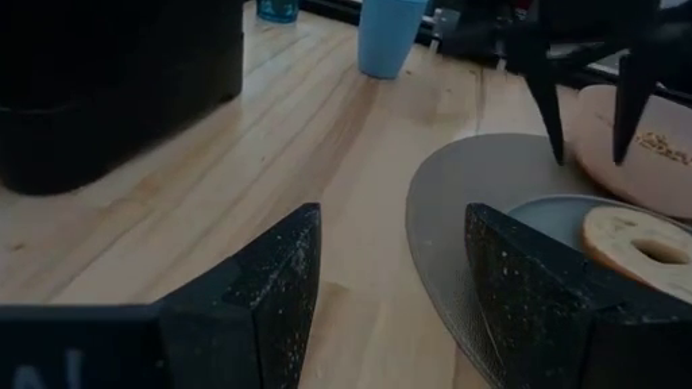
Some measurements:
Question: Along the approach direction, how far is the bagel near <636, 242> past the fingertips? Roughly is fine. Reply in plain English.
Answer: Counting only the direction the gripper points, the bagel near <636, 242> is ahead of the jaw tips by 19 cm.

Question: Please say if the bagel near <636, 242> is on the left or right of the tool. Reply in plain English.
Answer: From the hand's current position, the bagel near <636, 242> is to the right.

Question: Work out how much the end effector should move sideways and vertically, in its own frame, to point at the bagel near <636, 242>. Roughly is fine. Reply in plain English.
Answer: To center the bagel near <636, 242> on the tool axis, the gripper moves 20 cm right and 12 cm down.

